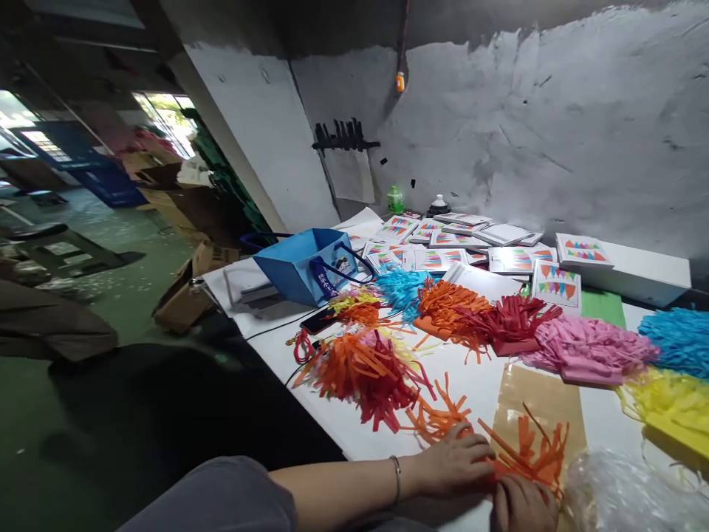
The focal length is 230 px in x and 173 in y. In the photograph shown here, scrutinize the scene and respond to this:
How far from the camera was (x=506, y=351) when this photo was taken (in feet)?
1.762

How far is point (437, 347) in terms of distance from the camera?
23.87 inches

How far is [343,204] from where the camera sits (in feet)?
6.573

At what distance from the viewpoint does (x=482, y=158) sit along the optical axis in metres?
0.898

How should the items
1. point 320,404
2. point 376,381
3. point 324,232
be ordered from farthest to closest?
point 324,232, point 320,404, point 376,381

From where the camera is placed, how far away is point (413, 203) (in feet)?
4.592

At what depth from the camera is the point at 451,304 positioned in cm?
69.2

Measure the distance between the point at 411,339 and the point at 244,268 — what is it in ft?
2.605

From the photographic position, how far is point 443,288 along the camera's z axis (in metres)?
0.734

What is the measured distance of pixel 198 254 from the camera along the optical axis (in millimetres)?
2290

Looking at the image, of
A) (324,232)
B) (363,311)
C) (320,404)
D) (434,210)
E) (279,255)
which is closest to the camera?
(320,404)

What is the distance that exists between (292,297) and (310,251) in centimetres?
21.4

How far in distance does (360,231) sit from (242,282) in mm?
574

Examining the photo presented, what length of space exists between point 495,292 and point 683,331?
50.2cm

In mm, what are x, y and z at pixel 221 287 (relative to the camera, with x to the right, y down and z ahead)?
(-471, 105, 1067)

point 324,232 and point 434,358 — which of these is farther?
point 324,232

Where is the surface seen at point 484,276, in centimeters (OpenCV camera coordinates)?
(45.7, 4.8, 74.1)

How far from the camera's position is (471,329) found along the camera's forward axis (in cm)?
59.9

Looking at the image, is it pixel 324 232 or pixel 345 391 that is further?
pixel 324 232

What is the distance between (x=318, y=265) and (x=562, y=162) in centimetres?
97.7

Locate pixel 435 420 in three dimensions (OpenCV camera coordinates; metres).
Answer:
(0.165, 0.421, 0.456)

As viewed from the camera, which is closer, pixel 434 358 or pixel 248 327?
pixel 434 358

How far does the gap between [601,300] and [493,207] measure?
2.268 feet
